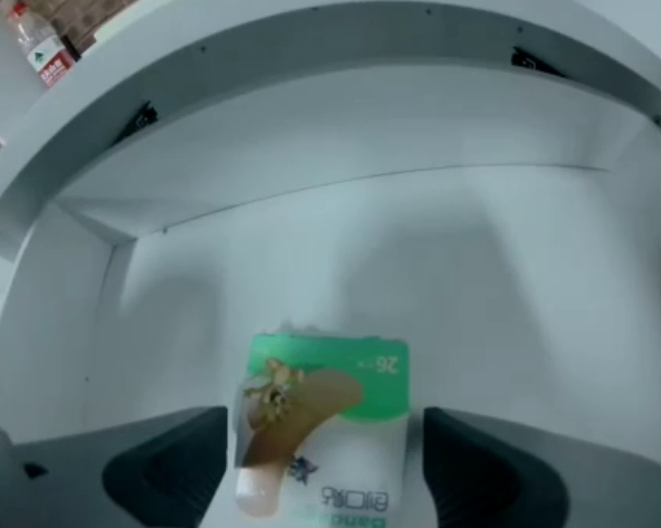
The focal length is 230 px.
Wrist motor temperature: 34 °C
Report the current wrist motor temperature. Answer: The wrist motor temperature is 34 °C.
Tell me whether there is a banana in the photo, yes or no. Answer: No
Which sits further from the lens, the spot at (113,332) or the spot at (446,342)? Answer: spot at (113,332)
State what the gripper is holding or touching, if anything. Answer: Nothing; a small packet is between its open fingers
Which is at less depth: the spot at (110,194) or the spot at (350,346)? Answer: spot at (350,346)
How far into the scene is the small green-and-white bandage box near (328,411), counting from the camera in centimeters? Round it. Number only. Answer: 7
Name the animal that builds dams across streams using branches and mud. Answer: Beavers build dams across streams using branches and mud.
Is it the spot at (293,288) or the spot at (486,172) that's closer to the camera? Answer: spot at (293,288)
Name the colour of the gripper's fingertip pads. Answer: Black
